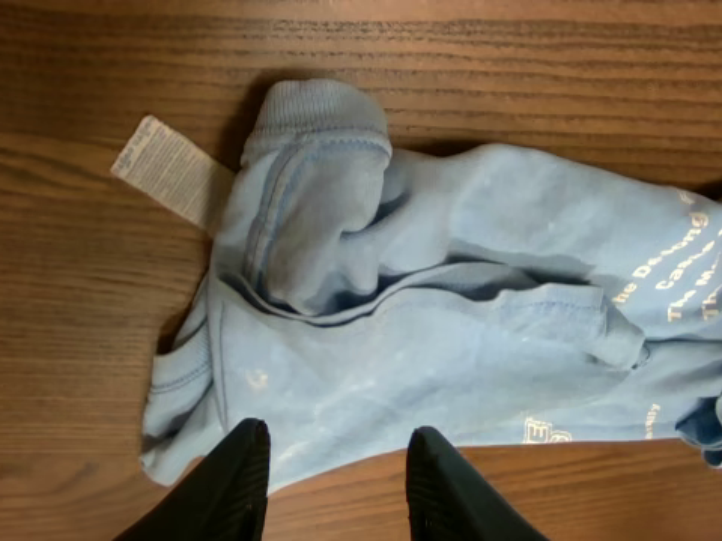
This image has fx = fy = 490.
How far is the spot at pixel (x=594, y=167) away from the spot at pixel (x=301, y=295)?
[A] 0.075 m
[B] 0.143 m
[B] 0.143 m

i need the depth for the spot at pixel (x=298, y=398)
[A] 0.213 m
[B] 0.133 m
[A] 0.213 m

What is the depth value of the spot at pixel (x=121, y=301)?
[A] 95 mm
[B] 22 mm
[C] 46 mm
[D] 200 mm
[D] 200 mm

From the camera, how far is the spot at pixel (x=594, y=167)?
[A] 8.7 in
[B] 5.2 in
[A] 8.7 in

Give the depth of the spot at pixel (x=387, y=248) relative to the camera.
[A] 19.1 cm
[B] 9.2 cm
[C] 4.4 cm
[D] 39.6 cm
[A] 19.1 cm

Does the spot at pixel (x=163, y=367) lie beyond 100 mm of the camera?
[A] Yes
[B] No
[A] Yes

